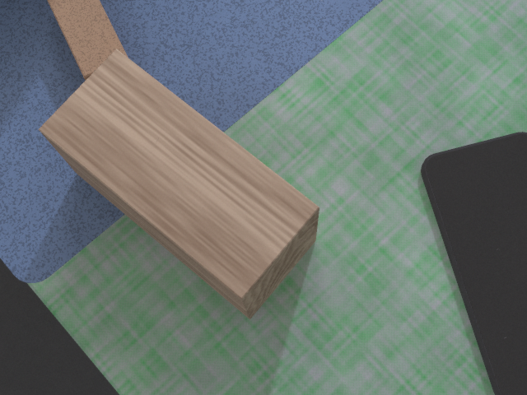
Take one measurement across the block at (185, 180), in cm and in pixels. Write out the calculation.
True size ≈ 15.3 cm
Edge pixels: (77, 89), (291, 269)
Apparent size = √((291 - 77)² + (269 - 89)²) = 280 px
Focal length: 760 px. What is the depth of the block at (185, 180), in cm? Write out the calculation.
Distance from the camera = focal length · true size / apparent size = 760 · 15.3 / 280 = 41.5 cm
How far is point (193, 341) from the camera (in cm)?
43.6
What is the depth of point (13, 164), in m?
0.47
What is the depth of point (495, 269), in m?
0.43
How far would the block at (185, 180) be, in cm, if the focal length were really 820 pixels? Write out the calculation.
Distance from the camera = focal length · true size / apparent size = 820 · 15.3 / 280 = 44.8 cm
